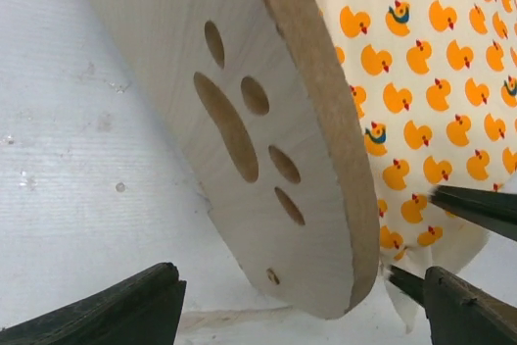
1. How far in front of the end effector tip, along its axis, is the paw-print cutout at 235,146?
6.7 centimeters.
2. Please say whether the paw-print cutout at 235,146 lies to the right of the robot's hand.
No.
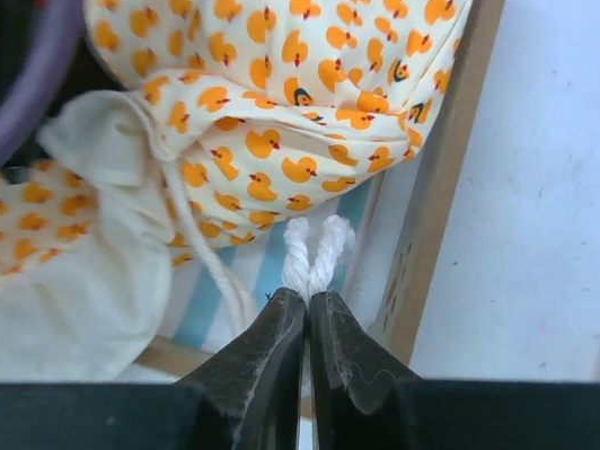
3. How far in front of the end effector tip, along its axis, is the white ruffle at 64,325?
4.9 centimeters.
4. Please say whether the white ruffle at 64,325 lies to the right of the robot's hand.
No.
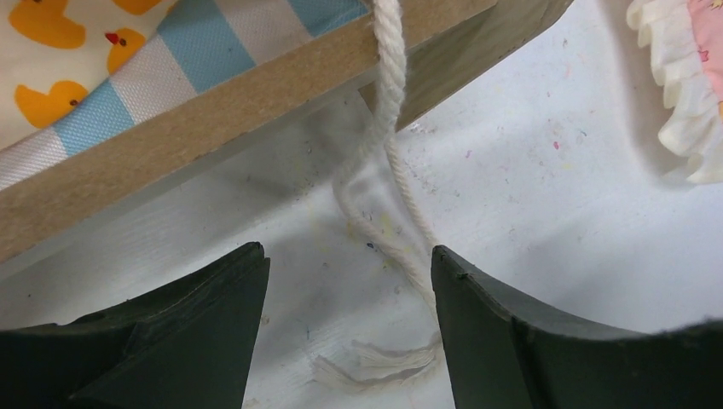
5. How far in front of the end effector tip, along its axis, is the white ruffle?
11.1 centimeters.
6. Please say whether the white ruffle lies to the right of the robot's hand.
Yes.
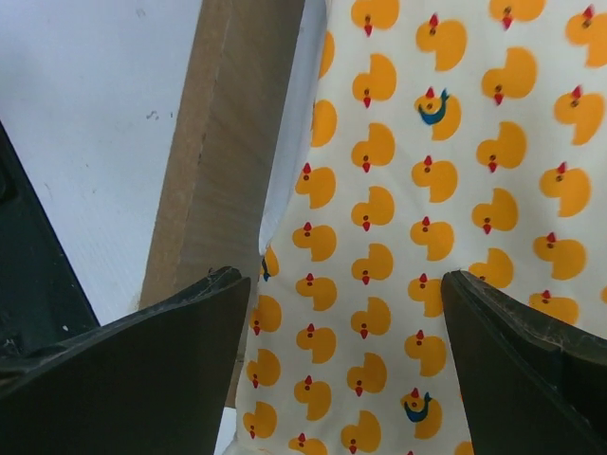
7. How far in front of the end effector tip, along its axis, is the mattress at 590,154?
4.5 centimeters.
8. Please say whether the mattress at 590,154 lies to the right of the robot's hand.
Yes.
